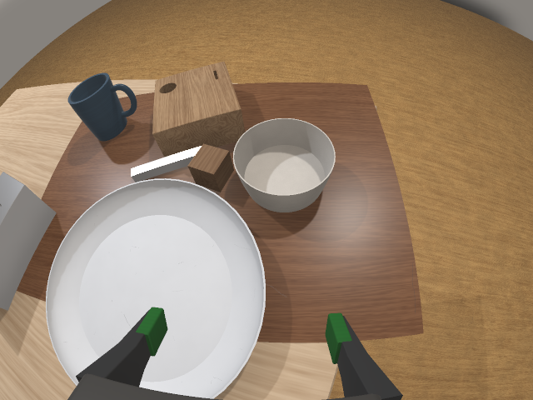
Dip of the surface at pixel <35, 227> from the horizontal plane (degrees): 90 deg
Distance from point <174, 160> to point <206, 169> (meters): 0.07 m
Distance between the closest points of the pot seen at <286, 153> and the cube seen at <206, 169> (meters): 0.01 m
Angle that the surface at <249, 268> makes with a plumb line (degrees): 56 deg
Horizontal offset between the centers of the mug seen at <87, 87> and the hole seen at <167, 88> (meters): 0.12 m
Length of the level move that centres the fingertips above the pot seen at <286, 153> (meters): 0.18 m
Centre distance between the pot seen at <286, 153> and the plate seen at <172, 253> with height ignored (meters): 0.20 m
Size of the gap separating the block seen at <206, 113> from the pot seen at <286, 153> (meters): 0.03 m
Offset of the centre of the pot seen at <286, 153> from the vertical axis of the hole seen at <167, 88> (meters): 0.21 m
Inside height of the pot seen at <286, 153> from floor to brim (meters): 0.04 m
